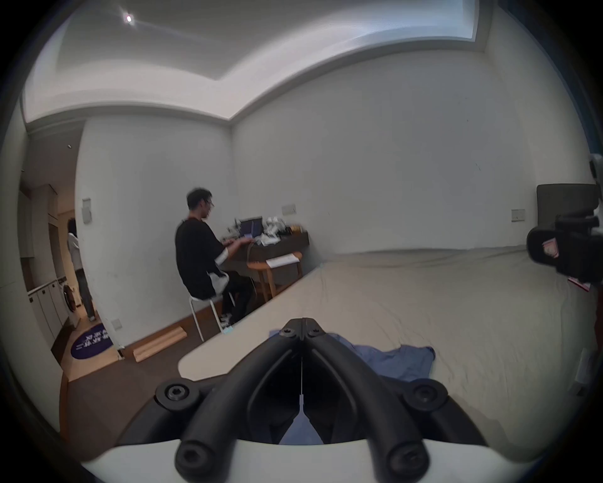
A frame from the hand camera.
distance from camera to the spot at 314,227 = 173 centimeters
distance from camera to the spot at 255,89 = 153 centimeters
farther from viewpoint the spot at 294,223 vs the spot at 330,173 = the spot at 294,223
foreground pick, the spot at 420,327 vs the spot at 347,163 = the spot at 420,327
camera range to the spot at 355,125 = 129 centimeters
